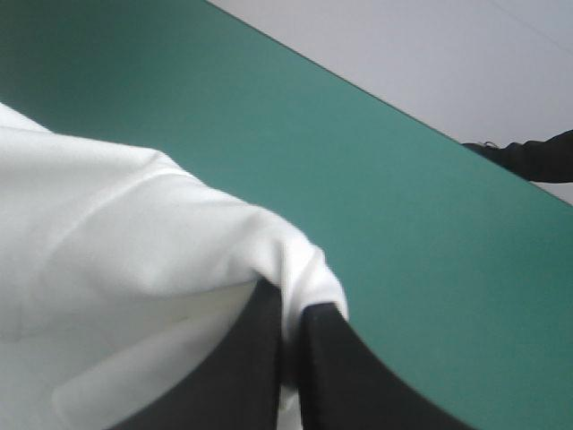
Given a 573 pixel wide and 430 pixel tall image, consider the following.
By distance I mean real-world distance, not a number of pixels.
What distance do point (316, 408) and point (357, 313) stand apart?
0.33 meters

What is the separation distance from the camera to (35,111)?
13.65 inches

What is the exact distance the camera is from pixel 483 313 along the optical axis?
42.6 centimetres

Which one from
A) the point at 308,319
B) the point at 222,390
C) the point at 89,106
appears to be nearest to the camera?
the point at 222,390

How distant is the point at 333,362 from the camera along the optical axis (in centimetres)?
7.9

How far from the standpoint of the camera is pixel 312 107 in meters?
0.45

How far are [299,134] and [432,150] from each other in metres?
0.16

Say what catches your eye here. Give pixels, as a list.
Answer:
- T-shirt (134, 260)

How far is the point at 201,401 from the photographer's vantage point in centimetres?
6.6

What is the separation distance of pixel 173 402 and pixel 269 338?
0.084 ft

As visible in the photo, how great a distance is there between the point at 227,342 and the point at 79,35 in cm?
38.1

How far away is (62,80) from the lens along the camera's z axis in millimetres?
365

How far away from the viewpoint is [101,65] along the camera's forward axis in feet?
1.26

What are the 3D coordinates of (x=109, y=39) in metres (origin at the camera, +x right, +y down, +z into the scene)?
(-0.155, -0.136, 0.394)

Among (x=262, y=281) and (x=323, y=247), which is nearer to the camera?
(x=262, y=281)

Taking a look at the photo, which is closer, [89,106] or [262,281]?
[262,281]

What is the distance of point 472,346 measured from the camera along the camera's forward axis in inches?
16.01

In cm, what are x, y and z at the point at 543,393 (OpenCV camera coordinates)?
(24.0, 18.5, 41.4)
